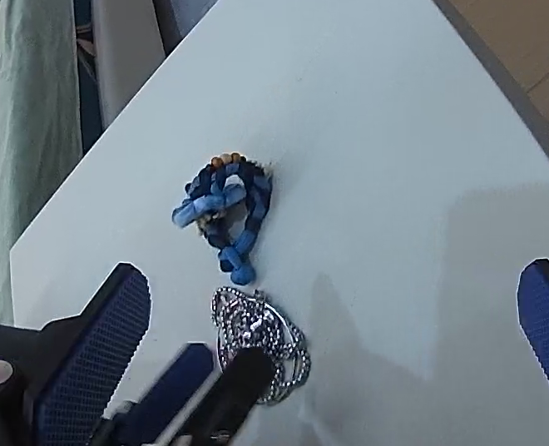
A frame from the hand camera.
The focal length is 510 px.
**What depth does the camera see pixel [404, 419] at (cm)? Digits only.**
17.8

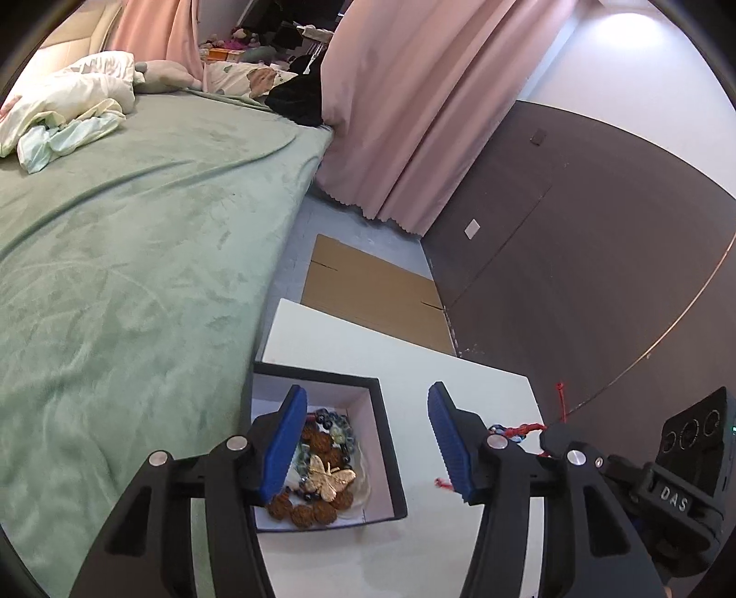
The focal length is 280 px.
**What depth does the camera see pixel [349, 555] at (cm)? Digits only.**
16.4

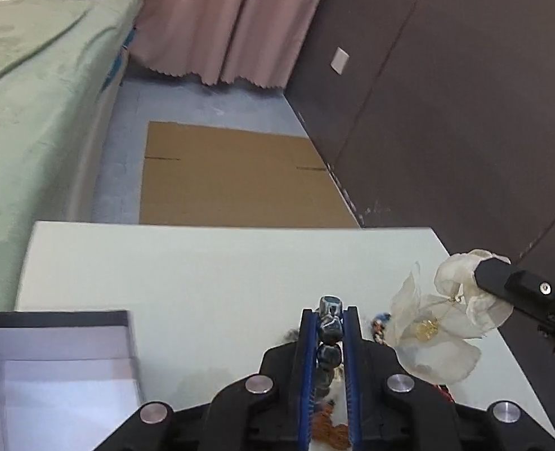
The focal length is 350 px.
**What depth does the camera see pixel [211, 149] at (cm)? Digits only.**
121.4

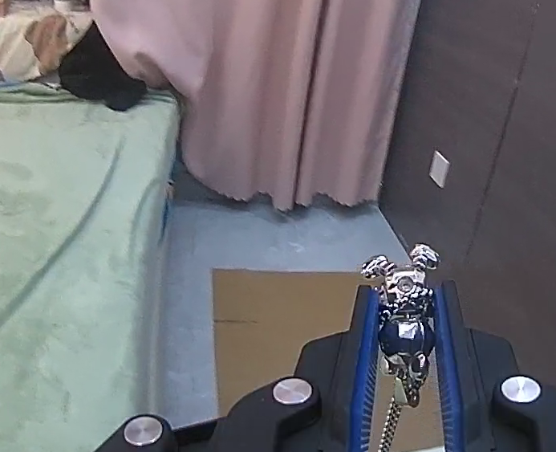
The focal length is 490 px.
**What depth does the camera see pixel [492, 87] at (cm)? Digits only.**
117.6

